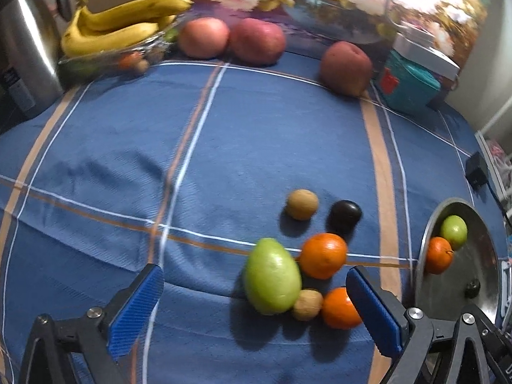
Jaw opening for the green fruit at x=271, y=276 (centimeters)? 4.0 cm
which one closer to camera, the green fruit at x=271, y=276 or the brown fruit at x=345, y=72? the green fruit
